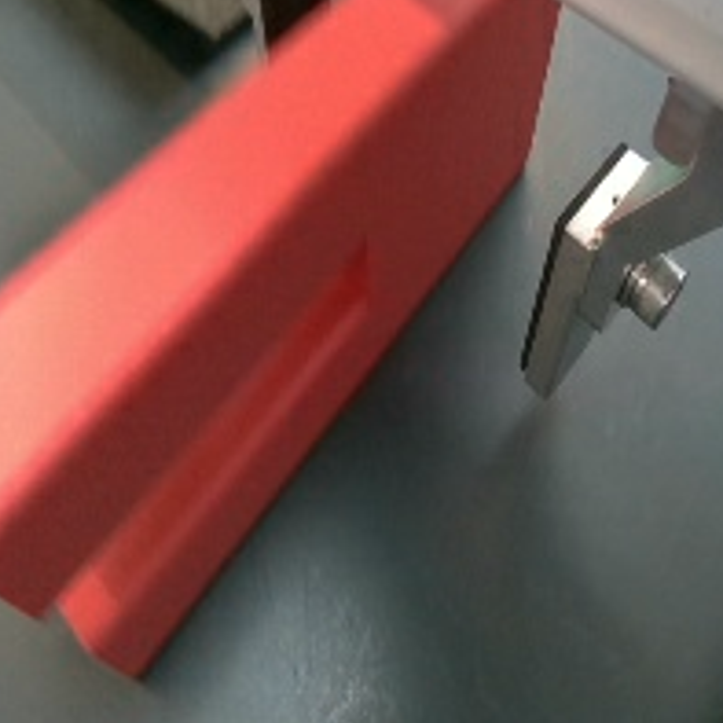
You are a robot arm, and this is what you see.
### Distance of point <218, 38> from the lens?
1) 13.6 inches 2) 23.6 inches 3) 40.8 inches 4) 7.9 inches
4)

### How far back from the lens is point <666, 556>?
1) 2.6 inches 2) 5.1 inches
2)

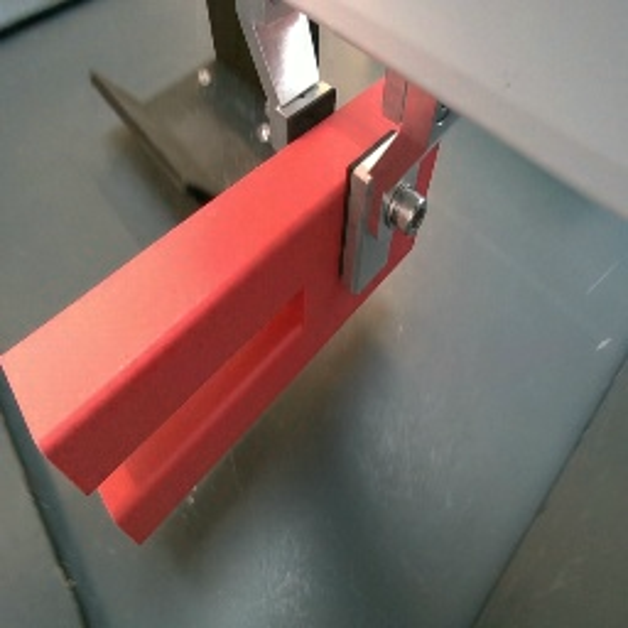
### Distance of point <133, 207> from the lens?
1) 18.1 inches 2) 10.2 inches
2)

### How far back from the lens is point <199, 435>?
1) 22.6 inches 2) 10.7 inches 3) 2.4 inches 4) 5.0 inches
4)

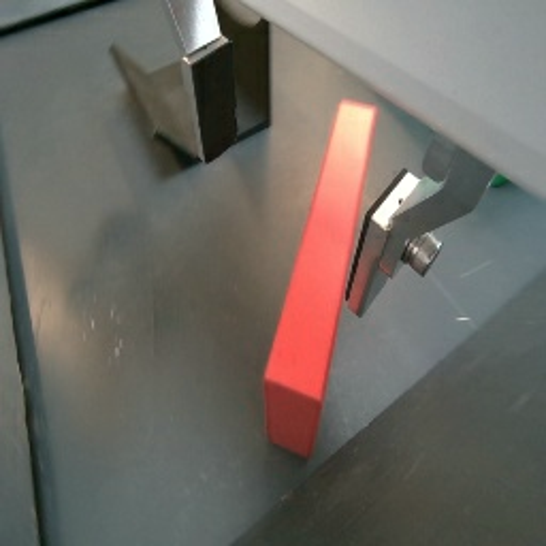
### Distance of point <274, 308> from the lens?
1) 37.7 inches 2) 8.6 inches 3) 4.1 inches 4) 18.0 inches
2)

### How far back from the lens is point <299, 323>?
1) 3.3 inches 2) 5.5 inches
2)

